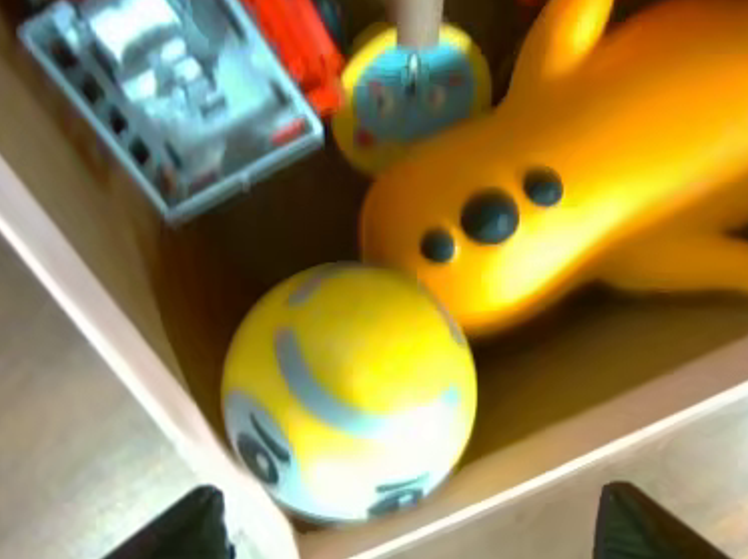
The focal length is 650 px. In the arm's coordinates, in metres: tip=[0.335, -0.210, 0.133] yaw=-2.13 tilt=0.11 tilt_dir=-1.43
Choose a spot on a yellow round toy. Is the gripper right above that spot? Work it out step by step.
Yellow round toy: at (347, 379)
Where the gripper would land: (399, 385)
Gap right in the image ≈ -0.009 m
Gap up in the image ≈ 0.001 m
Image right, in the arm's axes = (cos(yaw), sin(yaw)) = (cos(-2.13), sin(-2.13)) = (-0.531, -0.848)
Image up, in the arm's axes = (-sin(yaw), cos(yaw)) = (0.848, -0.531)
Move = gap right × image right + gap up × image up = -0.009 × (-0.531, -0.848) + 0.001 × (0.848, -0.531) = (0.006, 0.007) m
New position = tip + move = (0.335, -0.210) + (0.006, 0.007) = (0.341, -0.203) m
Distance to move = √(0.006² + 0.007²) = 0.009 m
Lined up (within 0.02 m)? 0.009 < 0.02, so yes
